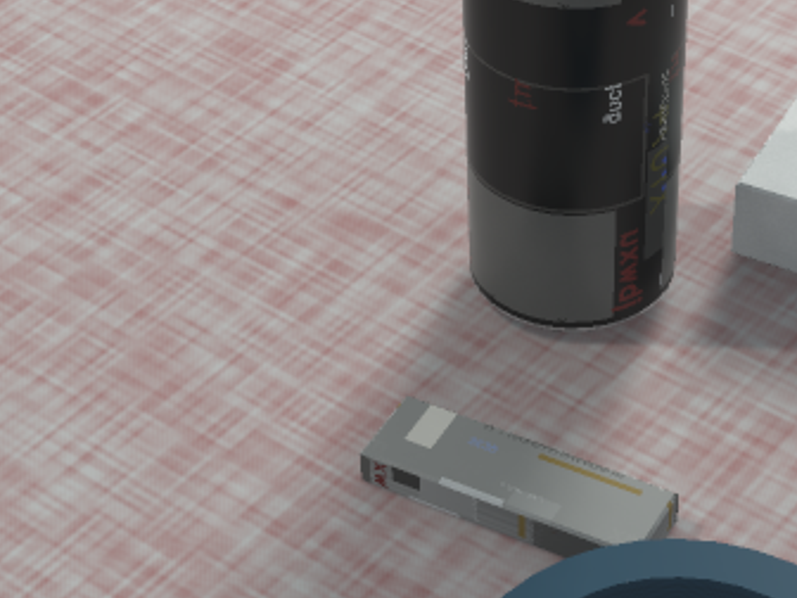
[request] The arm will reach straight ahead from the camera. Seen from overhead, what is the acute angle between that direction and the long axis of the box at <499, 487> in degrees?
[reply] 58
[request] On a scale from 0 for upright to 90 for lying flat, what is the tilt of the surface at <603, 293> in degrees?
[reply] 0
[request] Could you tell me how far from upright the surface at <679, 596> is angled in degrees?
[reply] 0
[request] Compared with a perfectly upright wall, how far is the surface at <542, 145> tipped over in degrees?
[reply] 0
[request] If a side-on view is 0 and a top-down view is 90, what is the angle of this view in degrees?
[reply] 42
